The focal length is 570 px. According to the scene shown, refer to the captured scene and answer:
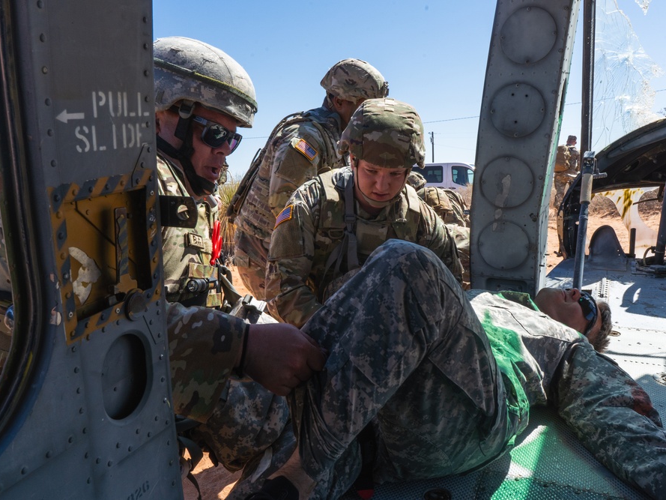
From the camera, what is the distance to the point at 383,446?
6.46 feet

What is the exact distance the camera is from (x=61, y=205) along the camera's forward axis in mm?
1058

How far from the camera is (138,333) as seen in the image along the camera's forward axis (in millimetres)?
1306

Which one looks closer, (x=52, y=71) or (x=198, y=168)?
(x=52, y=71)

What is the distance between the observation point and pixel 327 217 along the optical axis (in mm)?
3082

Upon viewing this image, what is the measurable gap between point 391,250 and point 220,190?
31.5 feet

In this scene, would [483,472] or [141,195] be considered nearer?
[141,195]

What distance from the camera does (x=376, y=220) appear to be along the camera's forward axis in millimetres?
3167

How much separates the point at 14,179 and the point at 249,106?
64.6 inches

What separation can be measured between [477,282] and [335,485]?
8.20ft

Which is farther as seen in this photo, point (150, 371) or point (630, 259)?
point (630, 259)

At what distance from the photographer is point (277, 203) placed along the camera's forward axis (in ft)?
14.1

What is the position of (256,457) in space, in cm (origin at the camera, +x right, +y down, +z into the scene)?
(-28, 75, 209)

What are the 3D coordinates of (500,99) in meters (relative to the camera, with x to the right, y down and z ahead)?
(1.09, -0.98, 3.77)

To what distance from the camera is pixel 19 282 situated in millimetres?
1062

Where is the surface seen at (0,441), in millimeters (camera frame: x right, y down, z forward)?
(-605, 349, 1035)

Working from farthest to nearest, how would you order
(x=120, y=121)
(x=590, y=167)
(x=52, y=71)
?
(x=590, y=167)
(x=120, y=121)
(x=52, y=71)

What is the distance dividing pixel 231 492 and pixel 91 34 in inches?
54.5

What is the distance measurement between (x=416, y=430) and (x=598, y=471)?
75 centimetres

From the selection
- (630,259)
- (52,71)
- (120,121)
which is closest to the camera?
(52,71)

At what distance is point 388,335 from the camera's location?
161 cm

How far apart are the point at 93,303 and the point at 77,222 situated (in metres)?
0.18

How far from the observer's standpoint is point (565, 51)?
11.7ft
